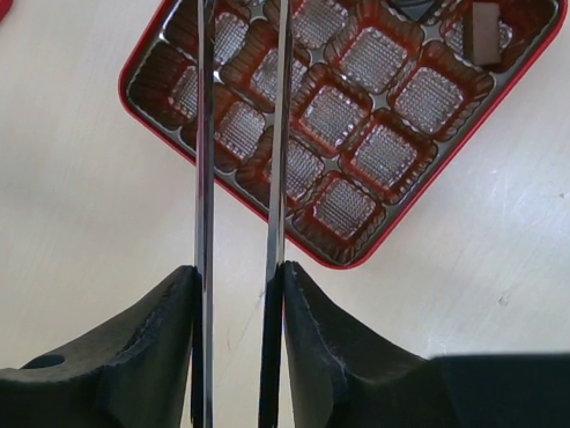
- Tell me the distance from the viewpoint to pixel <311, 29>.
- Somewhere near 0.283 m.
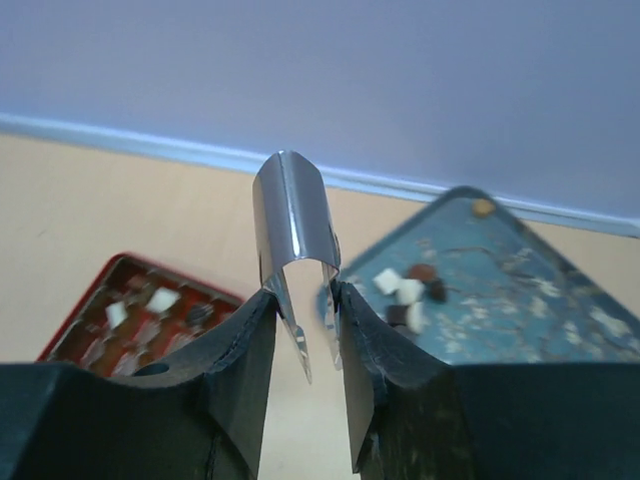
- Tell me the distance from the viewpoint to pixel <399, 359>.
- Somewhere near 0.080 m.
